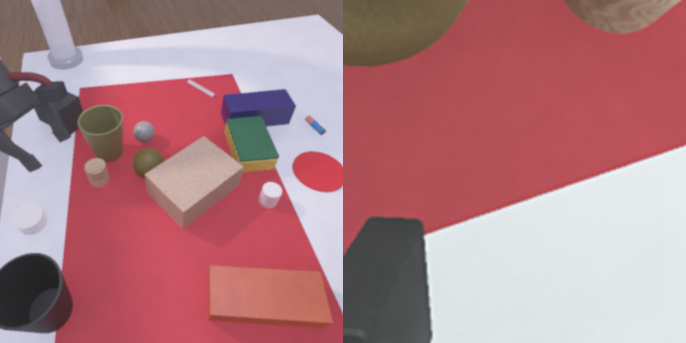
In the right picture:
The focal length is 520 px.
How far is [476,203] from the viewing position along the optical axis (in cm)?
13.5

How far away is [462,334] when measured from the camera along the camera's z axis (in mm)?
133

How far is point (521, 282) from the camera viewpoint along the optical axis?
5.36 inches

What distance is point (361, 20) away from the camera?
0.075 metres
